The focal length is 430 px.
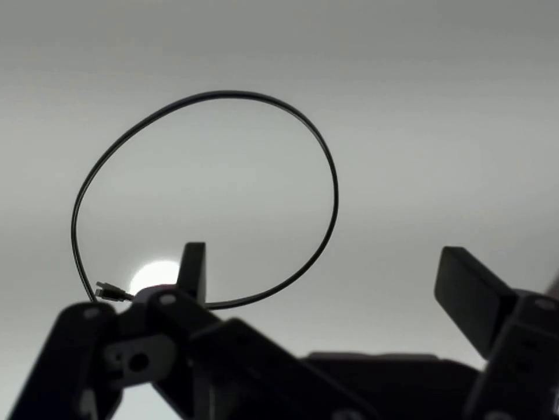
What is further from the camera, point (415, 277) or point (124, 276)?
point (415, 277)

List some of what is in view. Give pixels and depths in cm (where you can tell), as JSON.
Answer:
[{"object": "connector", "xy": [111, 292], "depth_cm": 37.2}, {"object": "cable", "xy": [229, 94]}]

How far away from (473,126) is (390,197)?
9.2 cm

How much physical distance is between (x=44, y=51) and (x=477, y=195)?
386 mm

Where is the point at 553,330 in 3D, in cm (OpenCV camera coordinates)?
(6.4, 2.8, 10.6)

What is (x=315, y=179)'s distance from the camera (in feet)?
1.23

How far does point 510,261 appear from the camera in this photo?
45.7 cm

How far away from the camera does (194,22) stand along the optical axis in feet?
1.00

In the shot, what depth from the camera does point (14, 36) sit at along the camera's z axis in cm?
28.4

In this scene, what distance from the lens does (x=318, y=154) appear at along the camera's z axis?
36.7cm

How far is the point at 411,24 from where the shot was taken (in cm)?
33.9

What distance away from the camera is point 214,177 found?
0.36m

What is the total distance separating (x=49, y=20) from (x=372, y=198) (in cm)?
29.2

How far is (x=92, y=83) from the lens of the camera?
1.005ft

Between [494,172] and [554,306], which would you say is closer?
[554,306]

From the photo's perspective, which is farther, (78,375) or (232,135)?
(232,135)

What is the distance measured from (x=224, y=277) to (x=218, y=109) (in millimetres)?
156

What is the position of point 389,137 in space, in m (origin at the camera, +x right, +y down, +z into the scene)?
(0.093, -0.062, 0.374)
